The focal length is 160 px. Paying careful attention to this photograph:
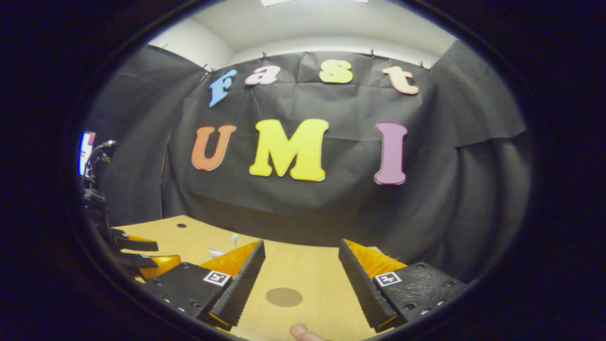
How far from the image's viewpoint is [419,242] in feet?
1.718

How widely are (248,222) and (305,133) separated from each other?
558mm

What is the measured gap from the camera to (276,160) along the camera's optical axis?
69.2 centimetres

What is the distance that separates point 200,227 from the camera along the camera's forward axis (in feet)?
2.127

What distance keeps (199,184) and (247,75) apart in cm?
90.7

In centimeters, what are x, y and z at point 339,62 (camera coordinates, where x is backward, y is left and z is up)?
(-69.6, -22.1, 80.4)

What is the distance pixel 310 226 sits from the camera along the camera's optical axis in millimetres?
647

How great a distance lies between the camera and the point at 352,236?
624 mm

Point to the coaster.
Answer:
[284,297]

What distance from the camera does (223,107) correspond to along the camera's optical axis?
0.806m

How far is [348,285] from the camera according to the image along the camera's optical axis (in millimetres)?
345

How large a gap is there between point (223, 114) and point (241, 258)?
97.7cm

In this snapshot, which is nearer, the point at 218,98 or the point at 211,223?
the point at 211,223

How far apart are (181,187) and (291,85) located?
39.73 inches

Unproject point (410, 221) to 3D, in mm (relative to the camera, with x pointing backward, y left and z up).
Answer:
(-549, -490, -249)

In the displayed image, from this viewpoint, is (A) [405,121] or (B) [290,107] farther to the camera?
(B) [290,107]

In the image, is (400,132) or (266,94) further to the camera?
(266,94)

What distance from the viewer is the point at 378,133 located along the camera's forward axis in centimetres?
58.8
